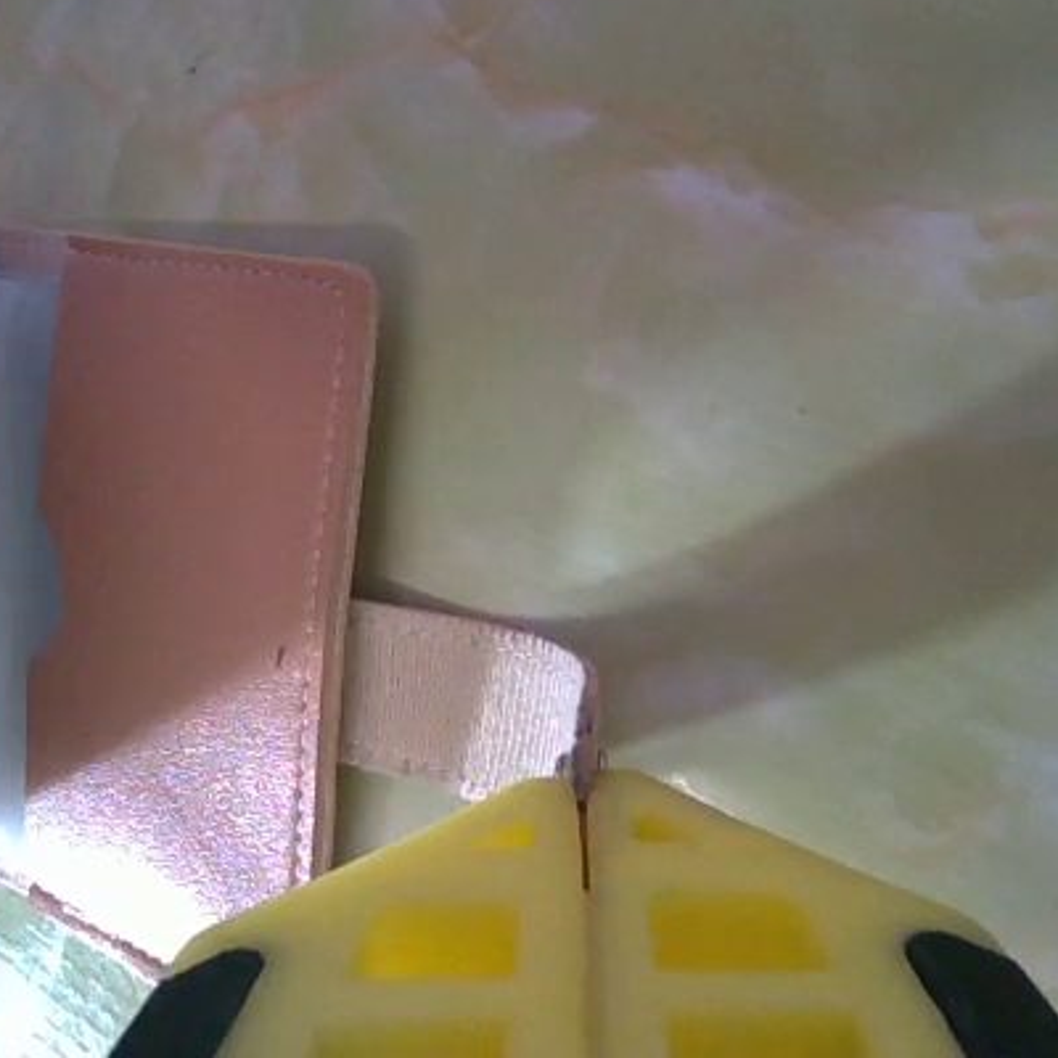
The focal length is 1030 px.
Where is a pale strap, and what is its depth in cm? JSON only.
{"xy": [464, 702], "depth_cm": 12.5}
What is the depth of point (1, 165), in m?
0.16
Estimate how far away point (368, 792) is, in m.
0.13
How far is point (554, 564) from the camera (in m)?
0.12
